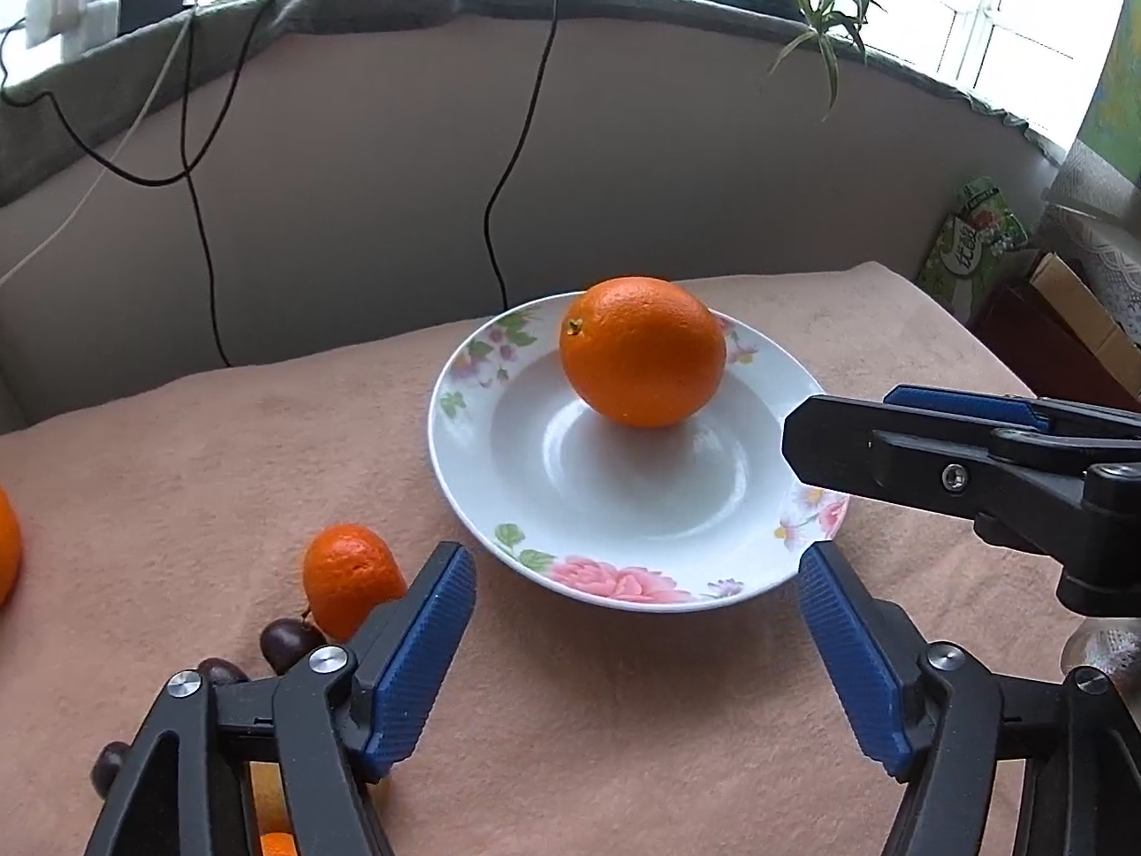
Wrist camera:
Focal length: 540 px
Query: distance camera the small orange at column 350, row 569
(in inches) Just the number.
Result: 5.8
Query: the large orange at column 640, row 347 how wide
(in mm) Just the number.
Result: 69
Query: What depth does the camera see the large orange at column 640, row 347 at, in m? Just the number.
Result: 0.211
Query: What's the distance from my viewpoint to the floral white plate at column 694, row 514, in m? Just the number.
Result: 0.225
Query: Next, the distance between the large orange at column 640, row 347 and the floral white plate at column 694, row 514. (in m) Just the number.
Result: 0.073
